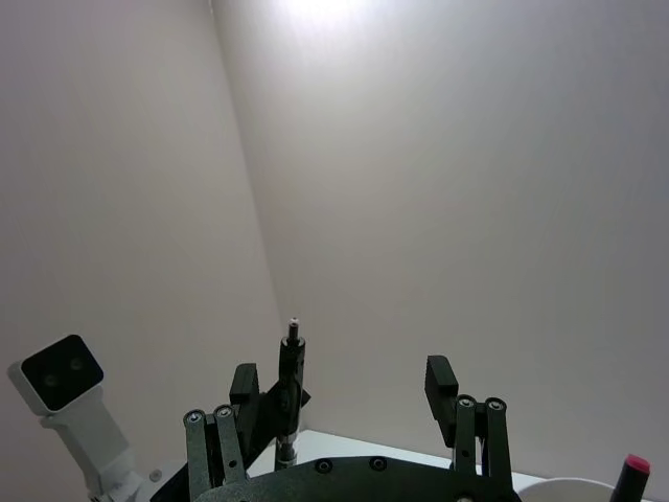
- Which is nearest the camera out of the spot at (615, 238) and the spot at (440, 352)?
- the spot at (615, 238)
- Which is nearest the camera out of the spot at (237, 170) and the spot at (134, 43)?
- the spot at (134, 43)
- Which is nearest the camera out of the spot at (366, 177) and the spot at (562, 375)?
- the spot at (562, 375)
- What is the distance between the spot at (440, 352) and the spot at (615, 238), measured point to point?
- 0.305 meters
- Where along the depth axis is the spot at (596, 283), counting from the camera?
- 0.469 meters
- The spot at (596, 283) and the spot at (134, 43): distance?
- 0.880 meters
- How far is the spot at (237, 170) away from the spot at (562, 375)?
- 0.744 meters
